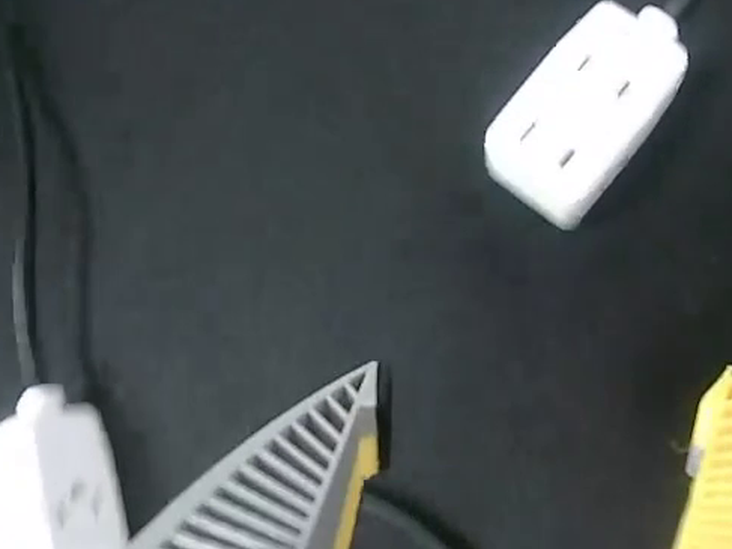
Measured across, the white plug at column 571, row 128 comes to 3.1 centimetres.
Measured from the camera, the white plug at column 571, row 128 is 16.3 centimetres away.
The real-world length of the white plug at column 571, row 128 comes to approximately 6.1 centimetres.
